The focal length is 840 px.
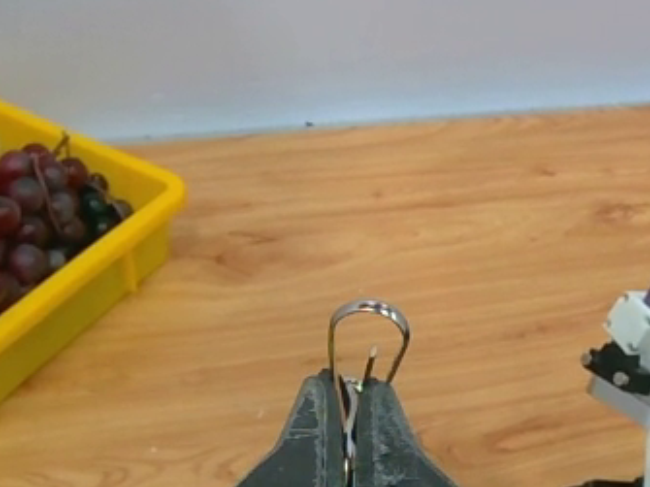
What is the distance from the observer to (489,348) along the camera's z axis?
54.2cm

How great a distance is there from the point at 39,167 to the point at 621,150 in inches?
19.36

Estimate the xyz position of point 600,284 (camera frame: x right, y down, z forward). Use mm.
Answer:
(199, 30, 597)

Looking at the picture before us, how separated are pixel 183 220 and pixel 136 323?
0.359ft

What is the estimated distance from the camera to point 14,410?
0.481 m

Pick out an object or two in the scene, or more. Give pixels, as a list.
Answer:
- keyring (369,332)

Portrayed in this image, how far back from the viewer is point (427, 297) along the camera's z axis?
57.4 centimetres

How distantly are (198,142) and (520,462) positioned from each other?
1.250 ft

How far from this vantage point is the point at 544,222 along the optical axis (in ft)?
2.129

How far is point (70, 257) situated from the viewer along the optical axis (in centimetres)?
52.4

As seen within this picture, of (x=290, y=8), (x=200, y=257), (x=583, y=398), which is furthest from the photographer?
(x=290, y=8)

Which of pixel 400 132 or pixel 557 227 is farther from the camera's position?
pixel 400 132

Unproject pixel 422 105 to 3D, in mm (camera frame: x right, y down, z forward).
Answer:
(89, -125, 774)

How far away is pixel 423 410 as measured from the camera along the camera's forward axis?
1.634ft

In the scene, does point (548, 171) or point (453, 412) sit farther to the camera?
point (548, 171)

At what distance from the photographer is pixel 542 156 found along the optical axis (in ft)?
2.368

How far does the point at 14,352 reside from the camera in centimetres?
46.8

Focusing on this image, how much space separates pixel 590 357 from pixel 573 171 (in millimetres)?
407
